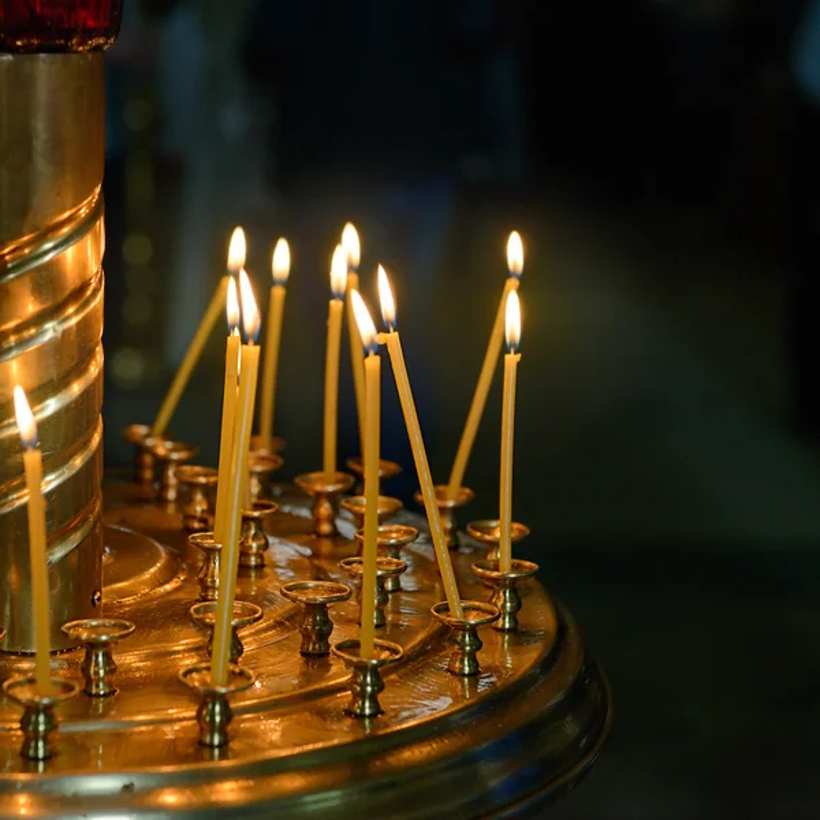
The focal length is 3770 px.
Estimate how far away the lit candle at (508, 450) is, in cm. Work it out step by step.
Endpoints: (515, 290), (502, 574)
Physical size ≈ 15.4 cm
Size in pixels = √((515 - 502)² + (574 - 290)²) = 284 px
Distance from the camera = focal length × physical size / size in pixels = 3770 × 15.4 / 284 = 204.4 cm
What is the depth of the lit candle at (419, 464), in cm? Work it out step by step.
Endpoints: (377, 271), (450, 614)
Physical size ≈ 18.2 cm
Size in pixels = √((450 - 377)² + (614 - 271)²) = 351 px
Distance from the camera = focal length × physical size / size in pixels = 3770 × 18.2 / 351 = 195.5 cm
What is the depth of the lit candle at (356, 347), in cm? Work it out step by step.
Endpoints: (353, 225), (361, 448)
Physical size ≈ 13.1 cm
Size in pixels = √((361 - 353)² + (448 - 225)²) = 223 px
Distance from the camera = focal length × physical size / size in pixels = 3770 × 13.1 / 223 = 221.5 cm
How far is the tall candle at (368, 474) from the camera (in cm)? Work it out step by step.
Endpoints: (362, 297), (371, 659)
Physical size ≈ 18.0 cm
Size in pixels = √((371 - 362)² + (659 - 297)²) = 362 px
Distance from the camera = focal length × physical size / size in pixels = 3770 × 18.0 / 362 = 187.5 cm
